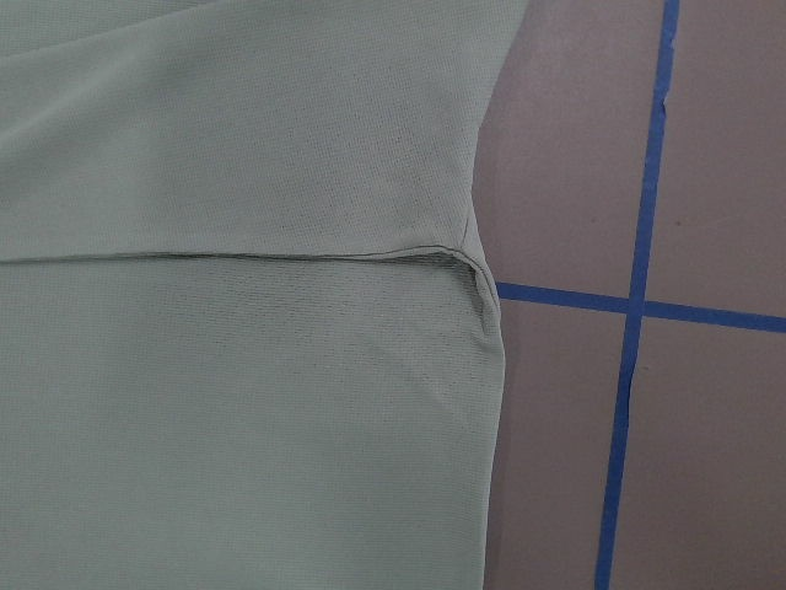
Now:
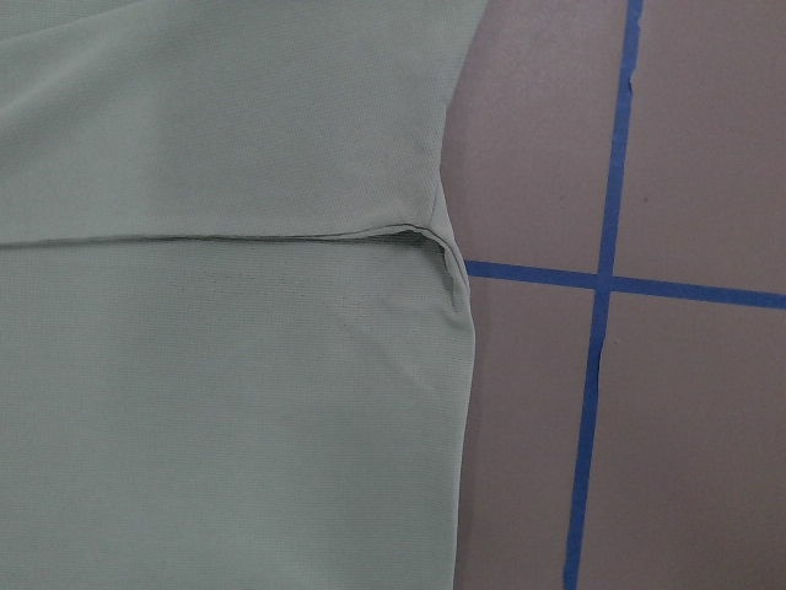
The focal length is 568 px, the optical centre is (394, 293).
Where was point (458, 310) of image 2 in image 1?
[489, 333]
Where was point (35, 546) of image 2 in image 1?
[50, 570]
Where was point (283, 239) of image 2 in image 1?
[310, 258]
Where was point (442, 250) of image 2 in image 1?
[473, 272]
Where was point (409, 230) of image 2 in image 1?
[440, 252]
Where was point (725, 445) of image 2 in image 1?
[755, 473]
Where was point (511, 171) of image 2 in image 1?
[543, 192]
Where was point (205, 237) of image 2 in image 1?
[231, 256]
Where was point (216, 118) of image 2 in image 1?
[244, 134]
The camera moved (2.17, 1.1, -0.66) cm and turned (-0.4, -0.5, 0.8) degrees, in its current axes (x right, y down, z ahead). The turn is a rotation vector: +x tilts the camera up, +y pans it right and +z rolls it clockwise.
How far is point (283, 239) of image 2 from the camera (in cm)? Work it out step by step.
In image 1: (310, 258)
Lens distortion: small
Corrected for the turn = (310, 258) rotated by (0.4, 0.5, -0.8) degrees = (315, 255)
Shift in x = 315 - 283 = 32 px
Pixels from centre = 315 - 394 = -79 px
Depth = (focal length · move right - pixels from centre · move ahead) / shift = (568 · 2.17 - (-79) · (-0.66)) / 32 = (1232.56 - 52.14) / 32 = 1180.42 / 32 = 36.9 cm
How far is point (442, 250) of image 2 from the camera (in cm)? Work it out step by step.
In image 1: (473, 272)
Lens distortion: small
Corrected for the turn = (473, 272) rotated by (0.4, 0.5, -0.8) degrees = (478, 267)
Shift in x = 478 - 442 = 36 px
Pixels from centre = 478 - 394 = 84 px
Depth = (focal length · move right - pixels from centre · move ahead) / shift = (568 · 2.17 - 84 · (-0.66)) / 36 = (1232.56 - (-55.44)) / 36 = 1288 / 36 = 35.8 cm
